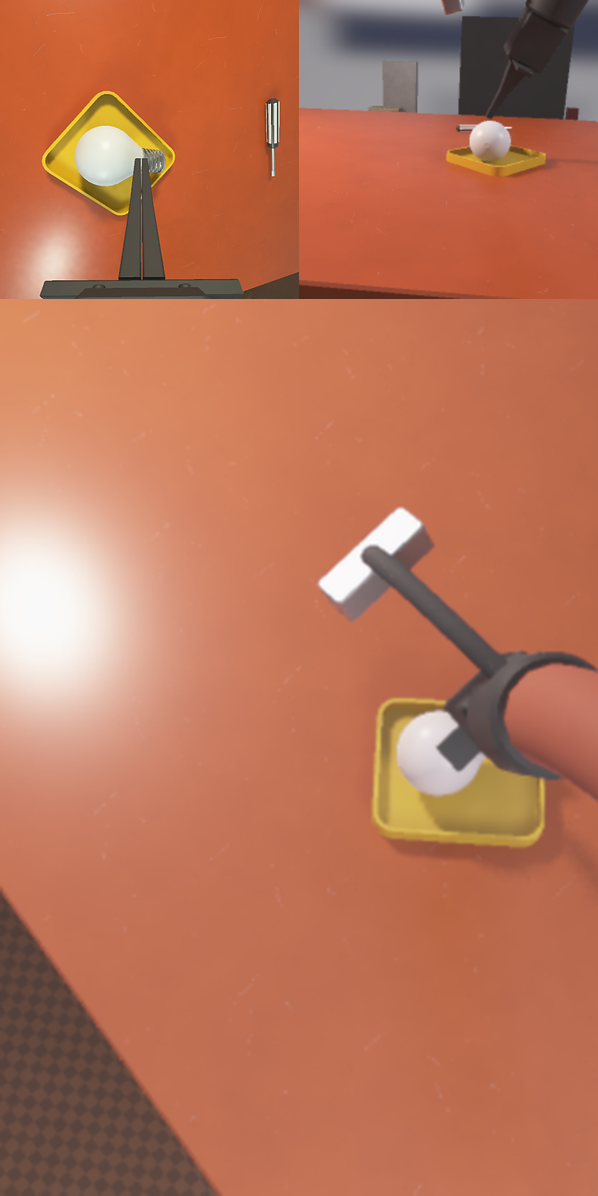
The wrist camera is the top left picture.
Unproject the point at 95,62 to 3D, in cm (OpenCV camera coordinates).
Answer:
(-5.5, -8.7, 18.0)

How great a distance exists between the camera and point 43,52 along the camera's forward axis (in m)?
0.163

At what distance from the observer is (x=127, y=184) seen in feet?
0.737

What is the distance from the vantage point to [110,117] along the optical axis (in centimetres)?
19.6

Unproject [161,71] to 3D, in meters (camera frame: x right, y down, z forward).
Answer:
(0.013, -0.088, 0.204)

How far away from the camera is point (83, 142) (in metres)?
0.153

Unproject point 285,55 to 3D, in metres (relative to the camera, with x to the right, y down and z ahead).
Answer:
(0.188, -0.130, 0.256)

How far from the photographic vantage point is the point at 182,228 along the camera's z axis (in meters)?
0.280

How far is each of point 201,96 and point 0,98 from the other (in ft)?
0.710

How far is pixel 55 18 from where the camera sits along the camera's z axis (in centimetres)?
15.9

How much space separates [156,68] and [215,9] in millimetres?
95

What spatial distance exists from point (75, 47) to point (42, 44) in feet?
0.094

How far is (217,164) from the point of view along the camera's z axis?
10.56 inches

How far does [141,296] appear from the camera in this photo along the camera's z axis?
6.3cm

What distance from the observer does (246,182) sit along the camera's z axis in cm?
29.9

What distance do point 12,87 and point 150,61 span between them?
0.140 meters

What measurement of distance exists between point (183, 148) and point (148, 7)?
6.38 inches
